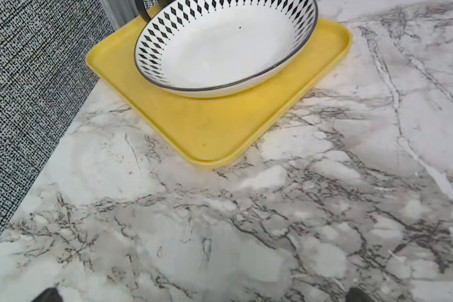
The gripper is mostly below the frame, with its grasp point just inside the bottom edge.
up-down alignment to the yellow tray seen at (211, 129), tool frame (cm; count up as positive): -3
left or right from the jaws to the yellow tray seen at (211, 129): right
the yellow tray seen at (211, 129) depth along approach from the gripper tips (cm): 18
